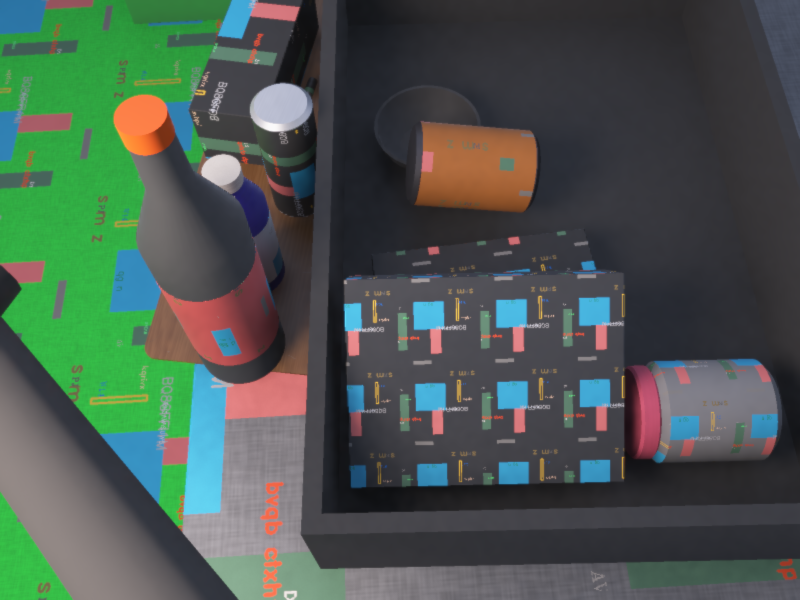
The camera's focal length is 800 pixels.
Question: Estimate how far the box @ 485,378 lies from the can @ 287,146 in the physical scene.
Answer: about 26.3 cm

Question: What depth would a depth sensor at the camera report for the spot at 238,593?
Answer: about 61.7 cm

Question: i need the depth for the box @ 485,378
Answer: about 59.4 cm

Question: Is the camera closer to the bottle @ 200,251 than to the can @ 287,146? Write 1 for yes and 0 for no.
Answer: 1

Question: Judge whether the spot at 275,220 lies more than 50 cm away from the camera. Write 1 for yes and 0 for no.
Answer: 1

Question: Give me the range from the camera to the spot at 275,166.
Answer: about 71.0 cm

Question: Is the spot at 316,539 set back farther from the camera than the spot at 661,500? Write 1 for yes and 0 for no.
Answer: 0

